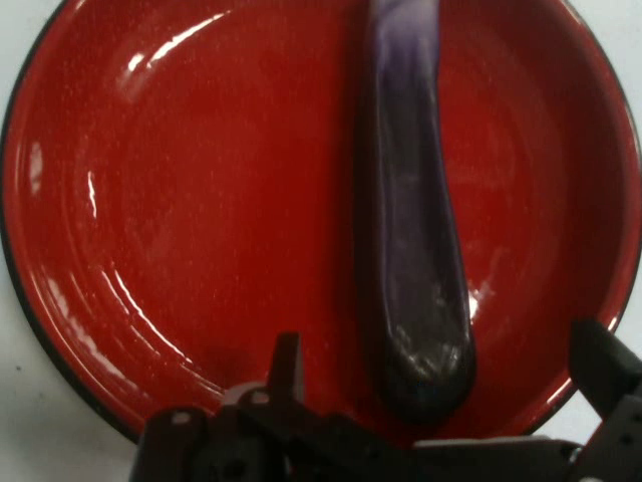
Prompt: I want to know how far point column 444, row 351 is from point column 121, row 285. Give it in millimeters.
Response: Approximately 126 mm.

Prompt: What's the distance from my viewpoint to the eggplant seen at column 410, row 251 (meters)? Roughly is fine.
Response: About 0.22 m from the camera.

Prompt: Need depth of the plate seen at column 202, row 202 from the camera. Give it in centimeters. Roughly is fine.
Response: 25 cm or so.

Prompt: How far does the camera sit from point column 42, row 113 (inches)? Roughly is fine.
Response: 9 in.

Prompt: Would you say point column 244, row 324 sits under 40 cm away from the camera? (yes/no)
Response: Yes

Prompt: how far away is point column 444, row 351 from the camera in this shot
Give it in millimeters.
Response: Around 215 mm.

